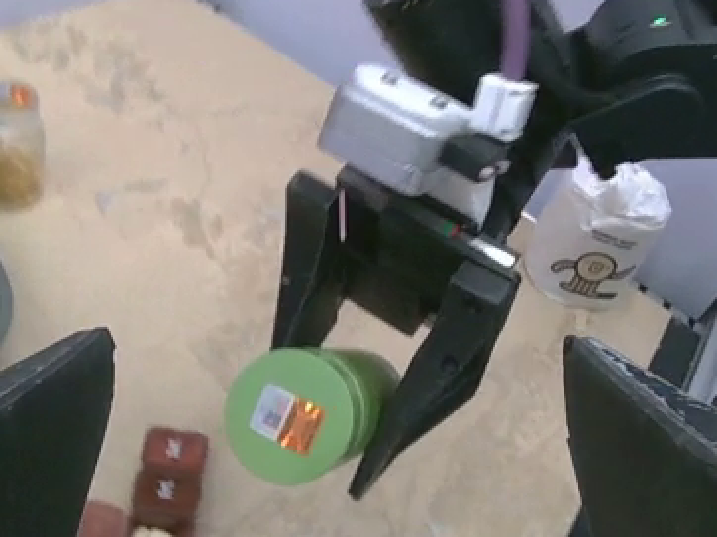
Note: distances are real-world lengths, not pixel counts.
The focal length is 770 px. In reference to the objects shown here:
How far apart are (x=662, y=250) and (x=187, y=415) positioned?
1.758 ft

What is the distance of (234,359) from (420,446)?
15.2cm

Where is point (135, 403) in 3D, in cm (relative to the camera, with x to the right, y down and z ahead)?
(-15.0, 9.0, 53.1)

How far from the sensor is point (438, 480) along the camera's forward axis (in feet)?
1.834

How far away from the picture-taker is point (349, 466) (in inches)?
21.46

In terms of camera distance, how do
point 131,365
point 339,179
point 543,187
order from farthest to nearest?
point 543,187
point 131,365
point 339,179

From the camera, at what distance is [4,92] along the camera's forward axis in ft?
1.836

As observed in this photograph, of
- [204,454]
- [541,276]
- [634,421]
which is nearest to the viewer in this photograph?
[634,421]

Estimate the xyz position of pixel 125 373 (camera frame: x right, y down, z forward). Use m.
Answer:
(-0.161, 0.072, 0.544)

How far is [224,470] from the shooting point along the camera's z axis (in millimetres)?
517

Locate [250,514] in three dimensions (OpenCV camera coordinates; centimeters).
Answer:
(-6.9, 15.6, 50.2)

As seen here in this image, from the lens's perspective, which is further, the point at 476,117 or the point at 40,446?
the point at 476,117

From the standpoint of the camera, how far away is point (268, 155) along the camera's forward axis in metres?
0.758

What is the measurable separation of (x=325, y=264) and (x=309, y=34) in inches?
25.94

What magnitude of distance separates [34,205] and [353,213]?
15.52 inches

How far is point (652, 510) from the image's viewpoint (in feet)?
0.333

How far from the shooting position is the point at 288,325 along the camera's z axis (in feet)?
1.108

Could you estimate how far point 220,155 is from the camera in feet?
2.419

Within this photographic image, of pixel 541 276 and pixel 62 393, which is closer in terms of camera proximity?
pixel 62 393

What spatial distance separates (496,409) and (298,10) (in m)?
0.550

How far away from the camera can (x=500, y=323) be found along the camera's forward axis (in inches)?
11.86

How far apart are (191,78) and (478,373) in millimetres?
570

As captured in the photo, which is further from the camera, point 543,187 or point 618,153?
point 543,187
